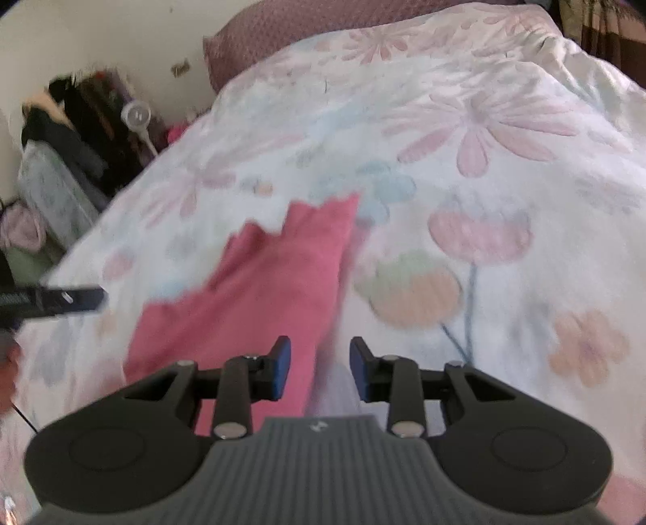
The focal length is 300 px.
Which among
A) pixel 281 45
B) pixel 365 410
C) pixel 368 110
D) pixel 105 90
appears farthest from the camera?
pixel 105 90

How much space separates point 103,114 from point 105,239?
1698 mm

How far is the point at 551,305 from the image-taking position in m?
0.186

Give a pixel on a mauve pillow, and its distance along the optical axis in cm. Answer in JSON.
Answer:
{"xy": [282, 28], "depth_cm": 119.6}

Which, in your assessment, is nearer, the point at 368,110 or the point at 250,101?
the point at 368,110

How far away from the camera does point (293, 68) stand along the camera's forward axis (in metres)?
1.060

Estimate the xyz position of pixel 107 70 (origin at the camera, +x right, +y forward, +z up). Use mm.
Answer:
(-1725, 1581, 1632)

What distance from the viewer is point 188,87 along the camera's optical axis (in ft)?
6.077

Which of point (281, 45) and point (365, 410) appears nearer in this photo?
point (365, 410)

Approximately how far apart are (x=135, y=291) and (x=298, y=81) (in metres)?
0.992

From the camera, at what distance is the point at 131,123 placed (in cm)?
168.1

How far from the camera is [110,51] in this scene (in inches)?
60.68

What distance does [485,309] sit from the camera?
0.687 ft

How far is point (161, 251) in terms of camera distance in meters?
0.461

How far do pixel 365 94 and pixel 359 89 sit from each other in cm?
6.1

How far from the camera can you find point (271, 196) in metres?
0.442

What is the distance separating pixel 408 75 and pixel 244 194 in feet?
1.843

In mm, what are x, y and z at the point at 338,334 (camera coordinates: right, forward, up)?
(16, 240, -51)
